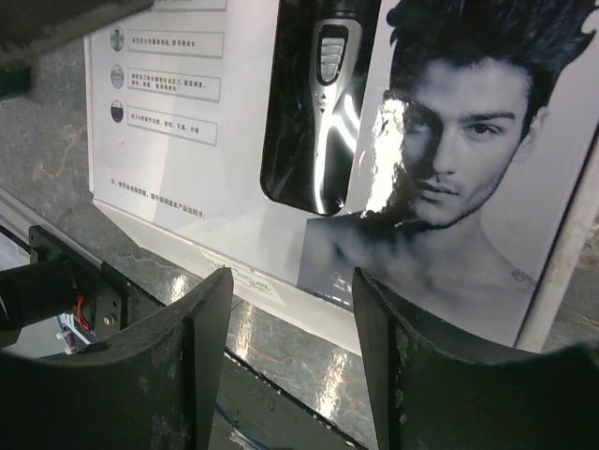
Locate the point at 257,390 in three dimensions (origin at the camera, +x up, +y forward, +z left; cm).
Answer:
(-13.0, 28.8, 3.2)

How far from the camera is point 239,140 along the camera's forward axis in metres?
0.175

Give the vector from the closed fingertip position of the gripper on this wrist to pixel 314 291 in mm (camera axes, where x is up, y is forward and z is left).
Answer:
(-9, 16, -10)

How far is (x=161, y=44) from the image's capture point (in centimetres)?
18.9

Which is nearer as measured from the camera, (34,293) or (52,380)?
(52,380)

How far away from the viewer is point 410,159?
13.2 cm

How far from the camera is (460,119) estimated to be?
0.121 metres

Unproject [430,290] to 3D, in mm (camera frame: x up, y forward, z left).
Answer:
(-24, 136, -49)

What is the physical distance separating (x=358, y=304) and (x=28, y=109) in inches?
18.34

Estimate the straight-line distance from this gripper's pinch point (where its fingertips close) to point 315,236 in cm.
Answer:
2.2

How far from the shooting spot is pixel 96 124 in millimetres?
236

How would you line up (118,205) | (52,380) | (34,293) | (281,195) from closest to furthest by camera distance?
(52,380) → (281,195) → (118,205) → (34,293)

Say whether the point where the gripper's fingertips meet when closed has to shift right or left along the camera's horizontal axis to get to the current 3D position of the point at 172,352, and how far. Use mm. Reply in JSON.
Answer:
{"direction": "left", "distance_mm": 25}

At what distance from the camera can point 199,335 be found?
0.098 m

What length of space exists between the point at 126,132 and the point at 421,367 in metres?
0.214

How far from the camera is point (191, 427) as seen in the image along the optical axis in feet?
0.298

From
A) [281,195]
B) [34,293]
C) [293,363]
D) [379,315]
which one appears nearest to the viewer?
[379,315]

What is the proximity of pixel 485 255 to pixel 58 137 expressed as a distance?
43.2 centimetres

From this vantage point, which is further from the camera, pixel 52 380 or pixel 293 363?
pixel 293 363

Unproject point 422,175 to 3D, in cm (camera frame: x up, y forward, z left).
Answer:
(1.8, 13.1, -4.5)

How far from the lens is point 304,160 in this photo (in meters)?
0.157

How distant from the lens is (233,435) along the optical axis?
0.310 meters

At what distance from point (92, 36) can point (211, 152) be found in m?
0.119

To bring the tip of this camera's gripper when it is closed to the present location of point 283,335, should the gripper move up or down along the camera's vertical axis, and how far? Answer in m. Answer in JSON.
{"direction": "down", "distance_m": 0.058}

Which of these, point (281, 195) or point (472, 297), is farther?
point (281, 195)

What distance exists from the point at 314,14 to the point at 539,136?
9.4 cm
